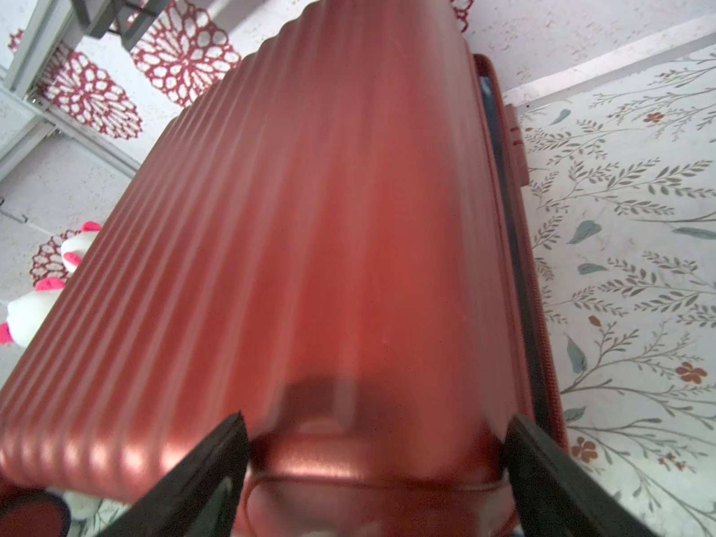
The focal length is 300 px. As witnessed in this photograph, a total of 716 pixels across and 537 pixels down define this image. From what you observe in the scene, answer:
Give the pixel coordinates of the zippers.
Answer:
(539, 325)

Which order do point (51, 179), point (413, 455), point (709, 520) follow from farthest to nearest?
point (51, 179) → point (709, 520) → point (413, 455)

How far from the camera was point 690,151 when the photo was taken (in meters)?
0.262

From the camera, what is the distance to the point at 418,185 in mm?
119

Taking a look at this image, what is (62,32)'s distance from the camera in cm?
49.7

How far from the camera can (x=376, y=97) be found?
0.148m

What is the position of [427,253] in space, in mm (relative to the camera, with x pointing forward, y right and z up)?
(108, 26, 5)

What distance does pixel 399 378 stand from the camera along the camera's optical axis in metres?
0.096

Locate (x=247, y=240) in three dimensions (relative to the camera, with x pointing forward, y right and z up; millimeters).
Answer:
(150, -53, 13)

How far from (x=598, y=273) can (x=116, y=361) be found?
14.32 inches

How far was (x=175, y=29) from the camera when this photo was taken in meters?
0.479

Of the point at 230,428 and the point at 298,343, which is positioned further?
the point at 298,343

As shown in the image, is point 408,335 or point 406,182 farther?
point 406,182

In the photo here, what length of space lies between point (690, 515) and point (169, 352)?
1.036ft

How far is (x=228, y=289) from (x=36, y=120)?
817 mm

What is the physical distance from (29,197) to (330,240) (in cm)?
82.7

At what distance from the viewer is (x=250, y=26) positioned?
1.479 feet

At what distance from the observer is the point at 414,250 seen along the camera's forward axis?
0.109 metres
